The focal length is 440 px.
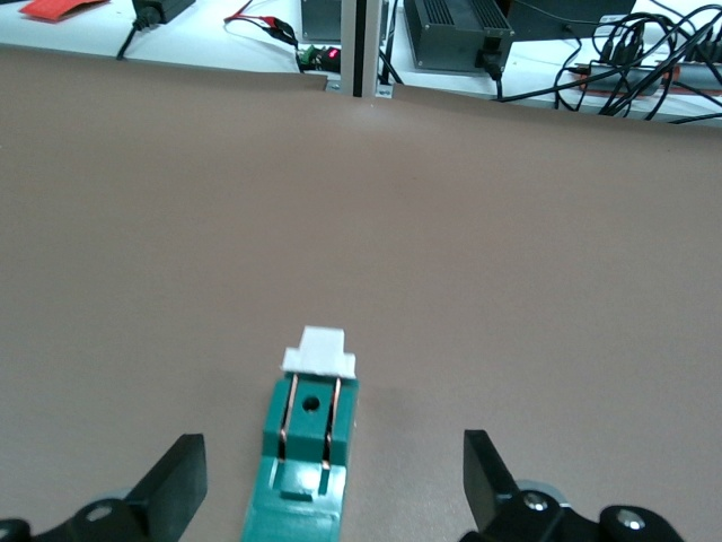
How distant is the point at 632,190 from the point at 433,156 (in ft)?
0.637

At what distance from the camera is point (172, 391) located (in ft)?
0.865

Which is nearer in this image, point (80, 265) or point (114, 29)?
point (80, 265)

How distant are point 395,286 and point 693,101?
0.516 metres

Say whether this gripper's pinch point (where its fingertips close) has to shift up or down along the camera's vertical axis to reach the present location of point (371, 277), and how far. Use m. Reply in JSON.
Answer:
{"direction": "up", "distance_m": 0.061}

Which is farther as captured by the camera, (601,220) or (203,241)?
(601,220)

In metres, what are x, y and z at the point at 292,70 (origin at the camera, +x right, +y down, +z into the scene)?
(-0.089, -0.256, 0.542)

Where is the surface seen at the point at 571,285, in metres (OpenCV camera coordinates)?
(0.160, 0.007, 0.337)

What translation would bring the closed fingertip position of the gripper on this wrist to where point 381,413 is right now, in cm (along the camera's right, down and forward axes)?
(2.1, 2.0, 9.8)

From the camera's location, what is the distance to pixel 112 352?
0.278 metres

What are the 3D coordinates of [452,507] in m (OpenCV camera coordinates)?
(0.047, 0.123, 0.231)

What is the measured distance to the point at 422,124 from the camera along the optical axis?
1.547 feet

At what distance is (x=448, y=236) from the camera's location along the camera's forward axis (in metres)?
0.363

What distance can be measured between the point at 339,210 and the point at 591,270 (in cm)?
21.2

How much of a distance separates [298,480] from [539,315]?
0.205m

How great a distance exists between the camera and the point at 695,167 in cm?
45.2

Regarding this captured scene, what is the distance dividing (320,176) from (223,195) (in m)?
0.089

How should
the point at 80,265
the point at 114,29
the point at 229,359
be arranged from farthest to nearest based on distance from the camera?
the point at 114,29, the point at 80,265, the point at 229,359

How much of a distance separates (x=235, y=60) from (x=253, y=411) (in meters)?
0.470

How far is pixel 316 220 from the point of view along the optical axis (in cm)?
36.7

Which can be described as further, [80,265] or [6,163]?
[6,163]

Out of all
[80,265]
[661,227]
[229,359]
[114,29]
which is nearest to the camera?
[229,359]

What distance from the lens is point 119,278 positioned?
31.7 cm

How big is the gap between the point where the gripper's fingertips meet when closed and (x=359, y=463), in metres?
0.089

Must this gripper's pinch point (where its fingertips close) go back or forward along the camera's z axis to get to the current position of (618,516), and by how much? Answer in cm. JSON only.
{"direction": "back", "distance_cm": 6.7}

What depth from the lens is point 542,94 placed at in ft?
1.748

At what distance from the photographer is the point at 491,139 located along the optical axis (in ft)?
1.519
